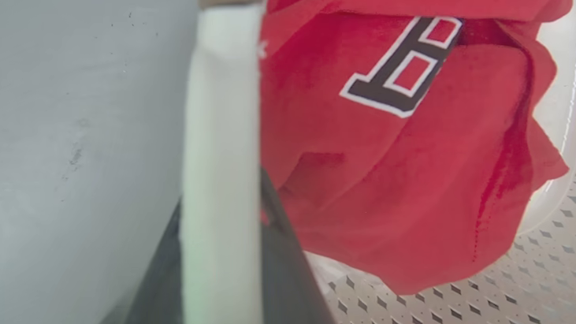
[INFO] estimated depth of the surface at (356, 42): 6 in
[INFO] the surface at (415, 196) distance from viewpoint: 7 in
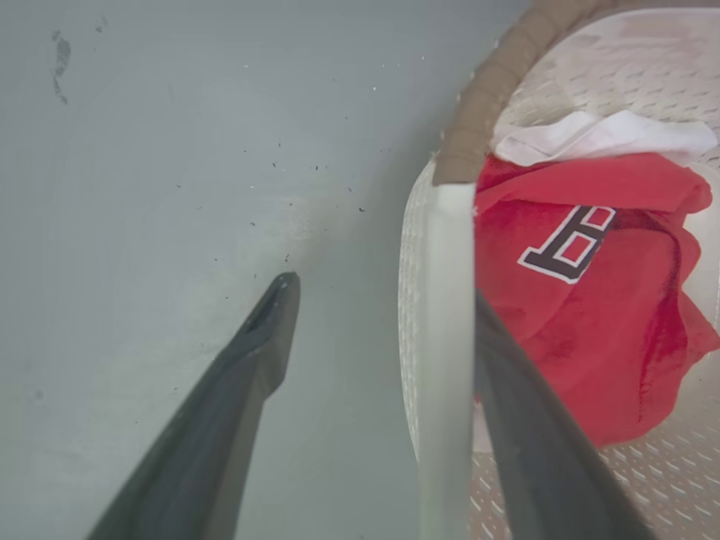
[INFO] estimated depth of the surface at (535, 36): 4 in
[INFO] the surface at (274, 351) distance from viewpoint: 3 in
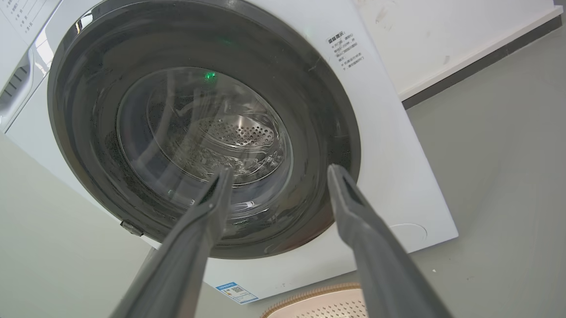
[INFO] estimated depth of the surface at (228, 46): 11 in
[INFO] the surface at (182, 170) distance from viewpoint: 20 in
